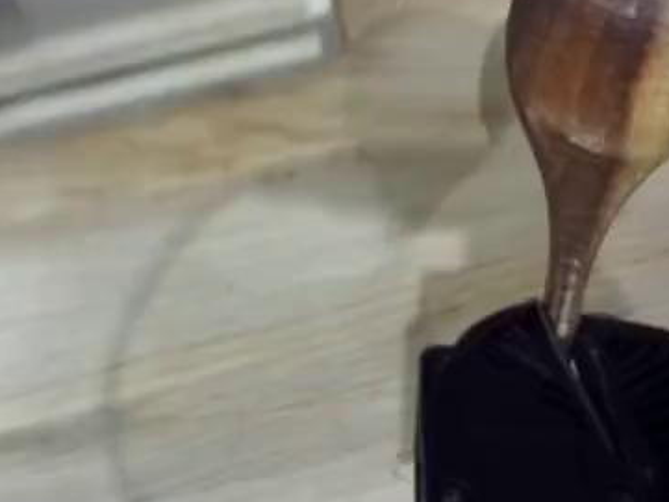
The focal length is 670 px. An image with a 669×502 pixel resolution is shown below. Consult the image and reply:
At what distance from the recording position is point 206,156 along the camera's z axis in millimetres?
320

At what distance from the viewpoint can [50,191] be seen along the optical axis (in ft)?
1.075

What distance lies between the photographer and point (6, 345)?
1.073ft

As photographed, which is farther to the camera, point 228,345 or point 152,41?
point 228,345

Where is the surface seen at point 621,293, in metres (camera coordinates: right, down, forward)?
(0.131, 0.019, 0.296)

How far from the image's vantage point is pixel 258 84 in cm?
31.8

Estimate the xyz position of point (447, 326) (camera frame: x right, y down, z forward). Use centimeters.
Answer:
(5.2, 3.5, 30.5)

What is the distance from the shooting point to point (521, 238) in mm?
302

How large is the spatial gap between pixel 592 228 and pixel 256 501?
0.210 meters

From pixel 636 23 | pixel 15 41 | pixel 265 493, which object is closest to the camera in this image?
pixel 636 23

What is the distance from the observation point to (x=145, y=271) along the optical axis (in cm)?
32.1

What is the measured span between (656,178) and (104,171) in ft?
0.832

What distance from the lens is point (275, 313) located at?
31.4 centimetres

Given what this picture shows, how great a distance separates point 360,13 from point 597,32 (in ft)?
0.536

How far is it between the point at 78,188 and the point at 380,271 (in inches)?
5.68

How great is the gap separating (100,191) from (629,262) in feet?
0.803

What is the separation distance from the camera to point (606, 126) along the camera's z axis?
17.0 cm

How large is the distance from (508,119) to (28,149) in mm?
221

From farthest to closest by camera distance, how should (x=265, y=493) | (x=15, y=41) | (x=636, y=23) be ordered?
(x=265, y=493), (x=15, y=41), (x=636, y=23)

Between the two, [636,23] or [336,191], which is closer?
[636,23]

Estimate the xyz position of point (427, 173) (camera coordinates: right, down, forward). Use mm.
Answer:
(43, -36, 308)

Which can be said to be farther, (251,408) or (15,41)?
(251,408)

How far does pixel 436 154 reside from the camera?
30.7 cm
